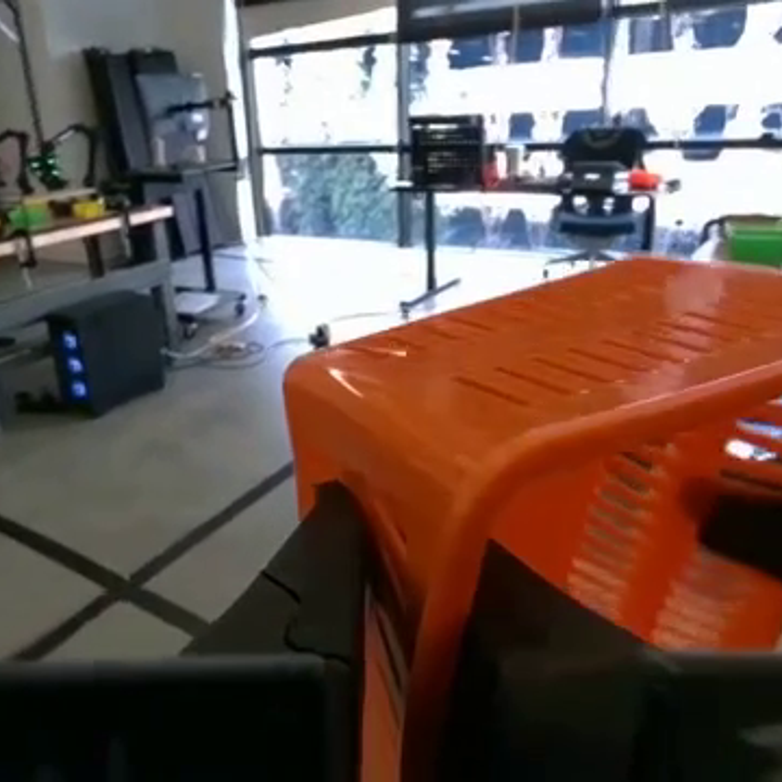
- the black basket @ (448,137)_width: 0.44 m
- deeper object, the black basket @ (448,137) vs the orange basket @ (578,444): the black basket
